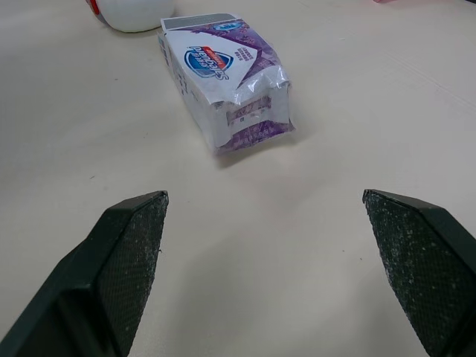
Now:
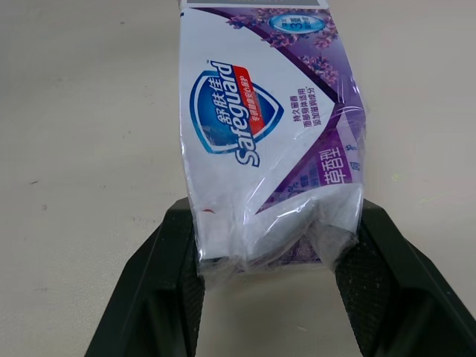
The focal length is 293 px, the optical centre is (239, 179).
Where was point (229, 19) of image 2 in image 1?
[192, 30]
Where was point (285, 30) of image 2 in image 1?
[222, 29]
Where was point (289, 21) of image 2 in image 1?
[223, 26]
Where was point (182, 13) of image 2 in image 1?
[165, 33]
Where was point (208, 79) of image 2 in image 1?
[190, 53]
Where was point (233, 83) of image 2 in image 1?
[203, 53]
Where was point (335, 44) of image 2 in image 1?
[249, 30]
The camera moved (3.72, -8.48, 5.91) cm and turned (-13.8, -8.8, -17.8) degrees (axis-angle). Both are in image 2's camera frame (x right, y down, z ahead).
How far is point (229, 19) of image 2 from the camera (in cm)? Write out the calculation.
Same point in image 1: (192, 30)
Lens distortion: small
Without the rotation = (192, 30) rotated by (13.8, 8.8, 17.8) degrees = (301, -74)
Parallax in y = -74 - 19 = -93 px
Pixels from centre = -74 - 179 = -253 px
Depth = (focal length * move down - pixels from centre * move ahead) / parallax = (293 * (-8.48) - (-253) * 5.91) / (-93) = (-2484.64 - (-1495.23)) / (-93) = -989.41 / (-93) = 10.6 cm
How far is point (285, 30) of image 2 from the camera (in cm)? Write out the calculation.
Same point in image 1: (222, 29)
Lens distortion: small
Without the rotation = (222, 29) rotated by (13.8, 8.8, 17.8) degrees = (336, -67)
Parallax in y = -67 - 30 = -97 px
Pixels from centre = -67 - 179 = -246 px
Depth = (focal length * move down - pixels from centre * move ahead) / parallax = (293 * (-8.48) - (-246) * 5.91) / (-97) = (-2484.64 - (-1453.86)) / (-97) = -1030.78 / (-97) = 10.6 cm
